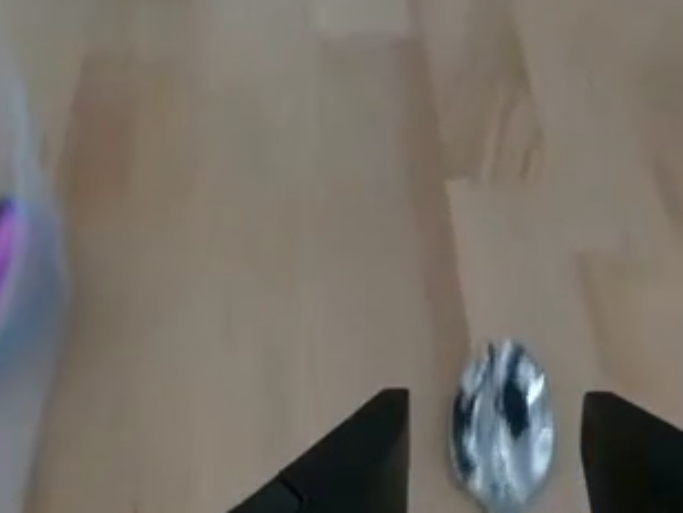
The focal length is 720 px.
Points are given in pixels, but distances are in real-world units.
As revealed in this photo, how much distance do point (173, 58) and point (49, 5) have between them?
2.25 inches

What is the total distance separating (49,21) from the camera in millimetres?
314

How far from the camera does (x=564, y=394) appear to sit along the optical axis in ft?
0.780

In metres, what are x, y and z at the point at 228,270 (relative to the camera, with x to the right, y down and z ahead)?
(-0.038, 0.005, 0.256)

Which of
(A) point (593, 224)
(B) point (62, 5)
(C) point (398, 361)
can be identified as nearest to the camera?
(C) point (398, 361)

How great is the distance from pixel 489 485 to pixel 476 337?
55 millimetres

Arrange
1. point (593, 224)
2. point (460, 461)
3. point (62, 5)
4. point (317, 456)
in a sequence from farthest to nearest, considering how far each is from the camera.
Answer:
1. point (62, 5)
2. point (593, 224)
3. point (460, 461)
4. point (317, 456)

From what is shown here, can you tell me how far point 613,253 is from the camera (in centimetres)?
27.1

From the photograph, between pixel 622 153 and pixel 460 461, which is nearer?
pixel 460 461

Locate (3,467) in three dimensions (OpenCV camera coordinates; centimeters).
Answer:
(-9.6, 6.1, 21.6)

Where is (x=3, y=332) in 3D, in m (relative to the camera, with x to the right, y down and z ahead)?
(-0.097, 0.023, 0.221)

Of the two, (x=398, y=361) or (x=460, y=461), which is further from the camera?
(x=398, y=361)

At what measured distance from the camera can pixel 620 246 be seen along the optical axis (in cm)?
27.3

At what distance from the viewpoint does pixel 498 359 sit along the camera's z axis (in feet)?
0.738

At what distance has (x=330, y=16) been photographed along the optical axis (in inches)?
12.98

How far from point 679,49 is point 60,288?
0.295 m

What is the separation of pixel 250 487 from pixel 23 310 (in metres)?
0.087

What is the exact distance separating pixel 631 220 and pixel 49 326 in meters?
0.217

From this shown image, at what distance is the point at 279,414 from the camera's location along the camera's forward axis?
0.751 ft

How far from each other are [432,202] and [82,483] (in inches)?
6.05

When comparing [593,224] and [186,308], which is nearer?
[186,308]

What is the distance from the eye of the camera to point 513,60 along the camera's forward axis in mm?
324

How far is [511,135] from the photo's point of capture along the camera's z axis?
0.300 meters
